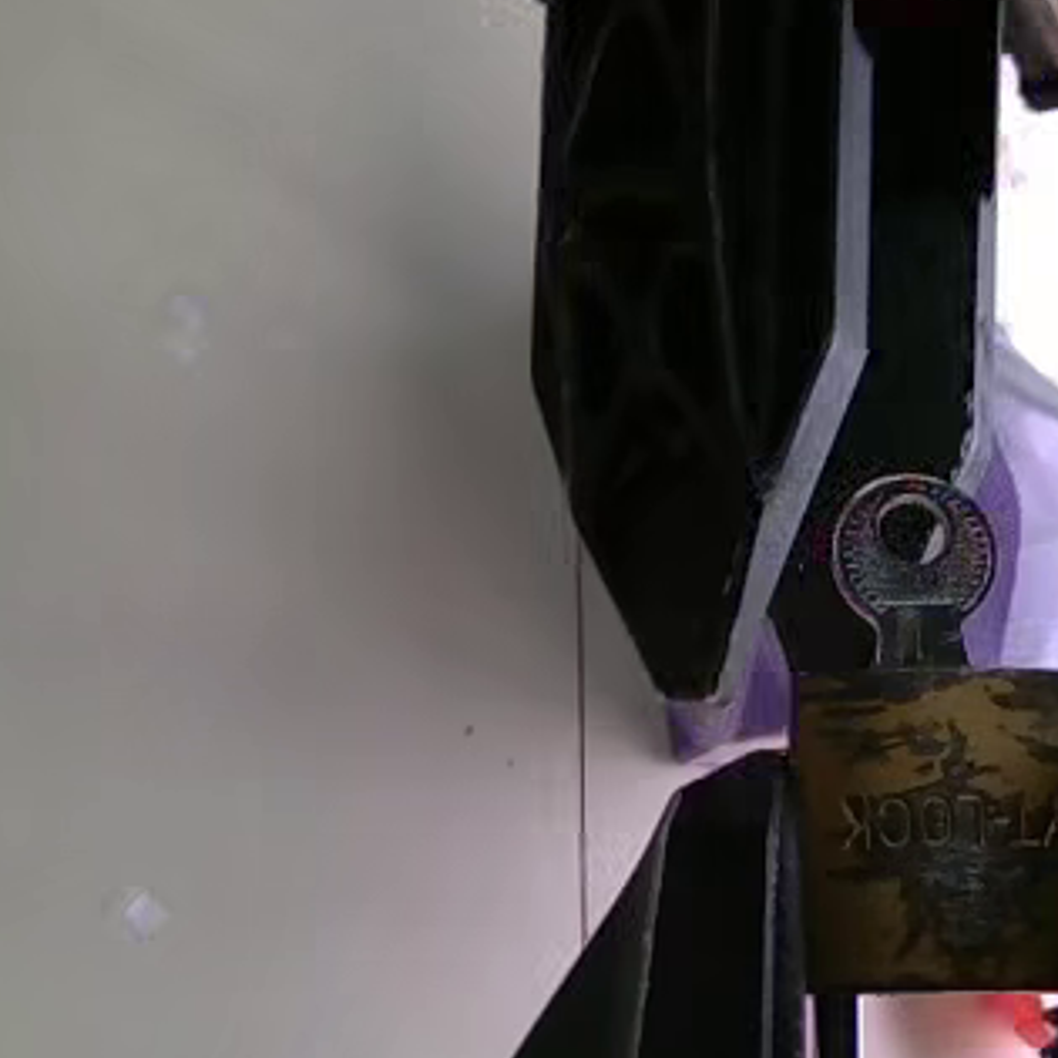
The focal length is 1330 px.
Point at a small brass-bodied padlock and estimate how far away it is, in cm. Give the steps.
Position in the image: (952, 784)
Endpoints: (953, 670), (953, 989)
Size in the image = 989 - 670 = 319 px
Actual size ≈ 2.3 cm
Depth = focal length × actual size / size in the image = 1330 × 2.3 / 319 = 9.6 cm
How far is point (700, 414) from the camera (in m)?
0.098
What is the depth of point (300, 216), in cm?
24.6
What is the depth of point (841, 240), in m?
0.090
